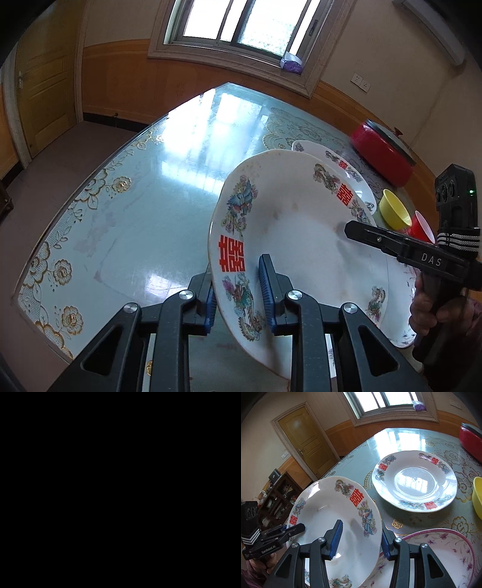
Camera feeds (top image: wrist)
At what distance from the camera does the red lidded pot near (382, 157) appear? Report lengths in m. 0.499
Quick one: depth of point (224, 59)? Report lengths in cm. 104.8
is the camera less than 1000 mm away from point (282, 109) Yep
